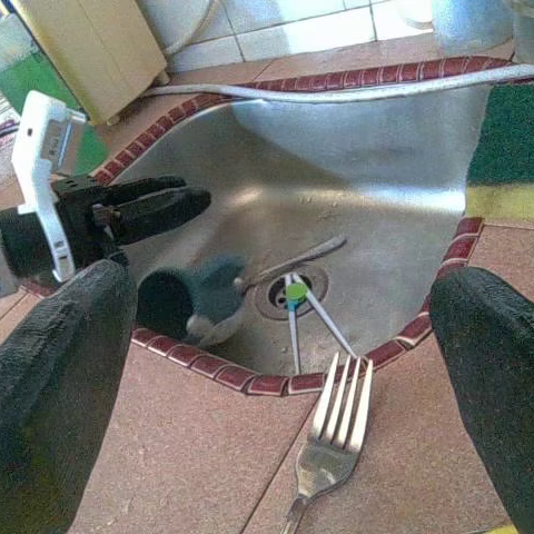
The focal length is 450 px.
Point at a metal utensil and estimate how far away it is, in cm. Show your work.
Position in the image: (327, 458)
Edge pixels: (307, 440), (357, 458)
Size in pixels = sqrt((357 - 307)^2 + (458 - 440)^2) = 53 px
Real size ≈ 2.2 cm
Depth = focal length * real size / size in pixels = 450 * 2.2 / 53 = 18.7 cm
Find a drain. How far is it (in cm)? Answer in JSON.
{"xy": [270, 300], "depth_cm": 50.1}
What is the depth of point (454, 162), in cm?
42.1
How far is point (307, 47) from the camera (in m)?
0.53
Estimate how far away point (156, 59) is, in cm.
62.8
